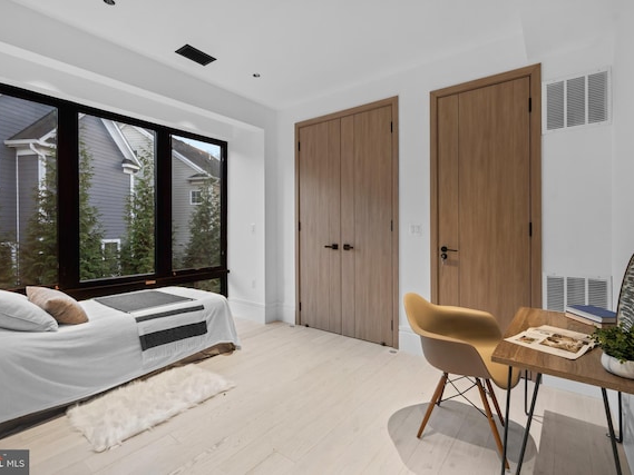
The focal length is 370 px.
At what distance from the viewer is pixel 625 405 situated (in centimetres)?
206

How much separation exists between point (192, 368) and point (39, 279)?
1556 mm

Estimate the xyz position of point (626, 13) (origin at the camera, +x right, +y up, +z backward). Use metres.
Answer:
(1.73, 1.25, -2.09)

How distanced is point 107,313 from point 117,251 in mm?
1064

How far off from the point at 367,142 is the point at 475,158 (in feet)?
3.45

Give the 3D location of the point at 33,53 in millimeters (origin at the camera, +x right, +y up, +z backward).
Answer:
(-1956, 1271, -2488)

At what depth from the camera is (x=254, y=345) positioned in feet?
11.8

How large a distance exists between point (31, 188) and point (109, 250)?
2.75 feet

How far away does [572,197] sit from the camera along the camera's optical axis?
265 centimetres

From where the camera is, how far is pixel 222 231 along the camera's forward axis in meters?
4.71

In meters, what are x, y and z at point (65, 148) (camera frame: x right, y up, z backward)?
(-2.25, 0.80, -3.22)

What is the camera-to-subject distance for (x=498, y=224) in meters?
2.94

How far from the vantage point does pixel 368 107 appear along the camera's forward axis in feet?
11.9

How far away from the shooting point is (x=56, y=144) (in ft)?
10.4

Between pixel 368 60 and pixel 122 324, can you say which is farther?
pixel 368 60

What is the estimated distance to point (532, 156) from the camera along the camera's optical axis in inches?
110

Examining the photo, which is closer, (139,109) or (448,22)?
(448,22)

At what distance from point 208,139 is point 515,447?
4.21 m

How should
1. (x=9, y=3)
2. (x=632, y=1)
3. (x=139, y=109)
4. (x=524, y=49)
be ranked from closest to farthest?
1. (x=632, y=1)
2. (x=9, y=3)
3. (x=524, y=49)
4. (x=139, y=109)

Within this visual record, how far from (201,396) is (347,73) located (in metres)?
3.02

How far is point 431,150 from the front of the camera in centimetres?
323

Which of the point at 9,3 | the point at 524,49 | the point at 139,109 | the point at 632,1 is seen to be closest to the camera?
the point at 632,1

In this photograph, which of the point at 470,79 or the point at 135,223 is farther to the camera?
the point at 135,223
